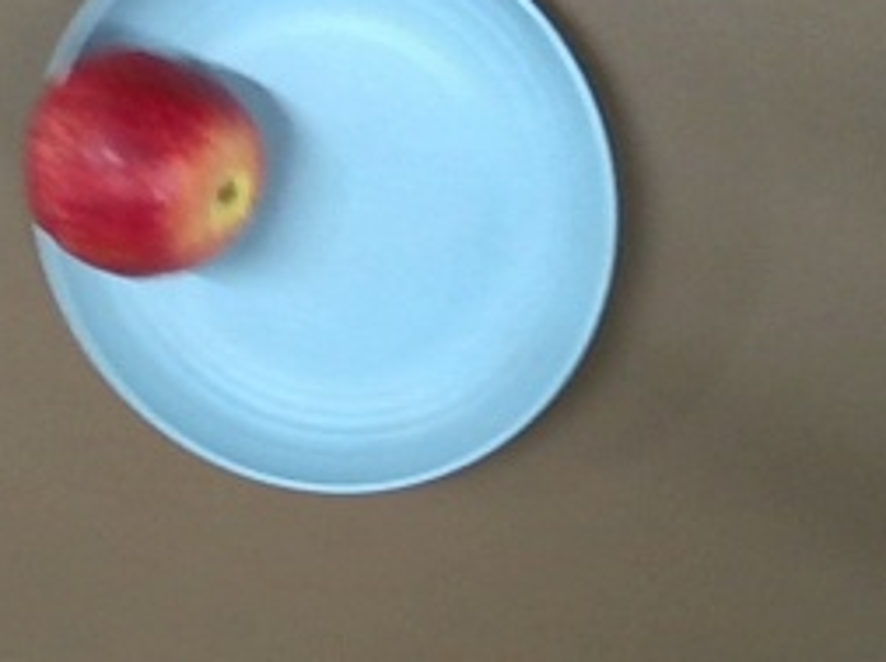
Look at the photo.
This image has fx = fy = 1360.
Input: gripper aperture needed for the apple located at x=141, y=162, in inches?
Output: Probably around 2.9 in.
